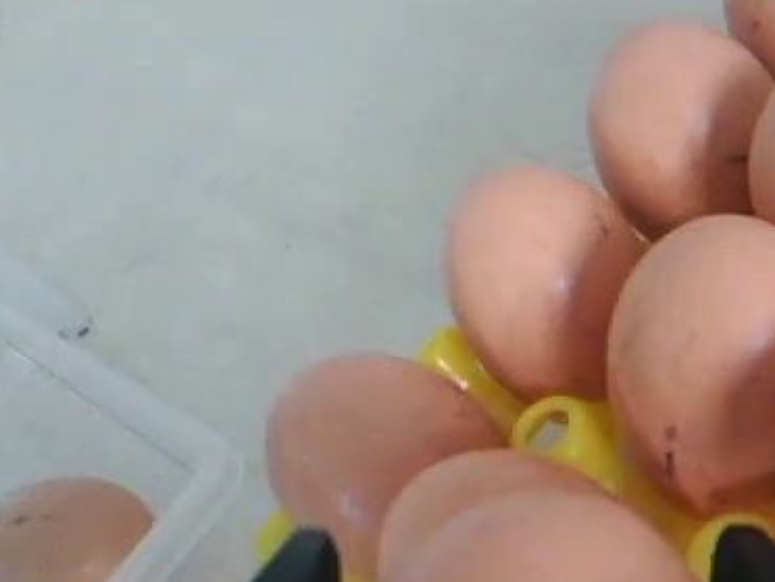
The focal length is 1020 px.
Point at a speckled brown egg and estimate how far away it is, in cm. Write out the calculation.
Pixel: (542, 251)
Opposite edges: (507, 385), (563, 173)
Apparent size = sqrt((563 - 507)^2 + (385 - 173)^2) = 219 px
Actual size ≈ 4.4 cm
Distance from the camera = focal length * actual size / apparent size = 1020 * 4.4 / 219 = 20.5 cm
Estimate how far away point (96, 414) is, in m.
0.370
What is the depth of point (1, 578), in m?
0.264
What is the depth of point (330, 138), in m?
0.428
